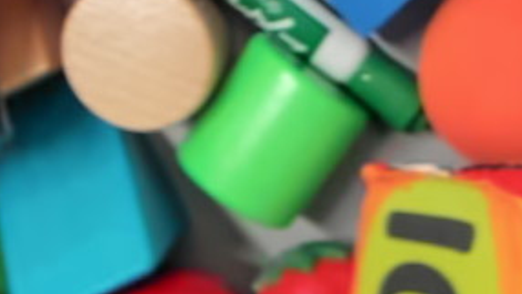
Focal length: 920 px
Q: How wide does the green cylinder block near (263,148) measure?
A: The green cylinder block near (263,148) is approximately 4.0 cm in width.
